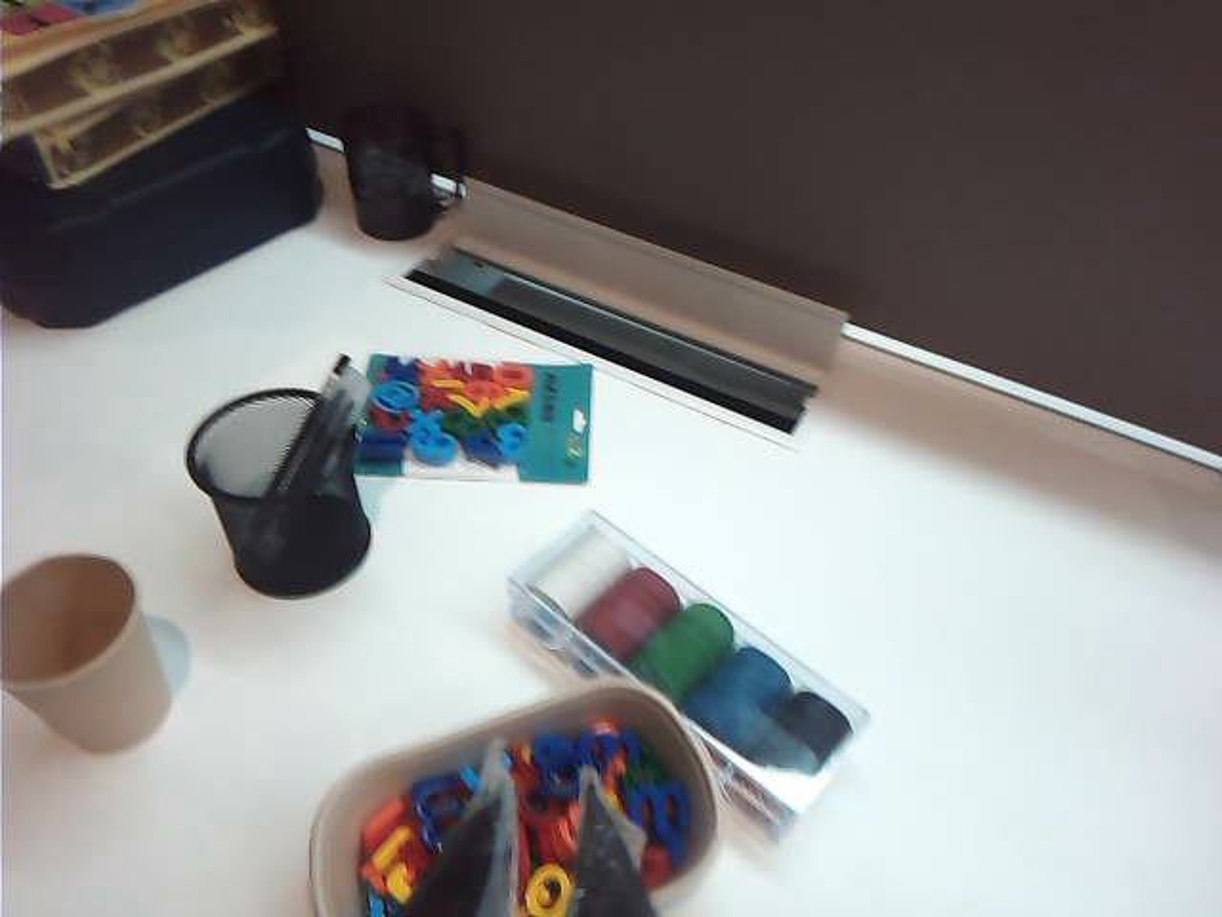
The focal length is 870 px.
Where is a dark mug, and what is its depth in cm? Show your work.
Location: (396, 151)
Edge pixels: (349, 178), (462, 160)
Size in pixels = √((462 - 349)² + (178 - 160)²) = 114 px
Real size ≈ 10.3 cm
Distance from the camera = focal length · real size / size in pixels = 870 · 10.3 / 114 = 78.6 cm
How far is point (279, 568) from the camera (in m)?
0.52
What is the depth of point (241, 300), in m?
0.73
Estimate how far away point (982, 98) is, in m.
0.57
